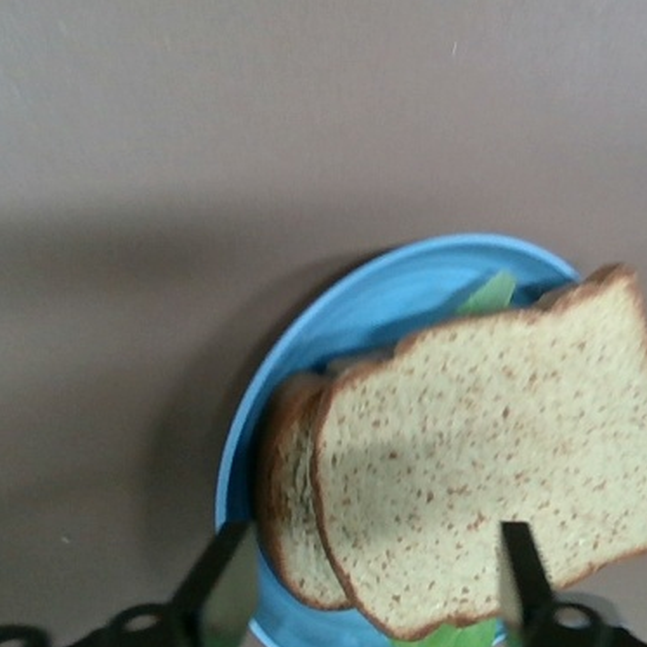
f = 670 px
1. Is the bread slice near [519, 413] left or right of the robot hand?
right
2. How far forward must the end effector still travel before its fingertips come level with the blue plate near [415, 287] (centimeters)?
11.9 centimeters
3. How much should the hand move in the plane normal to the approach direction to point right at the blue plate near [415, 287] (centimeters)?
right 0.9 centimeters, then up 5.7 centimeters
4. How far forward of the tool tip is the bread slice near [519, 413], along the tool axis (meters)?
0.090 meters
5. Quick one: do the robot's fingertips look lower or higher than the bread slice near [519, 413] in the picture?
lower
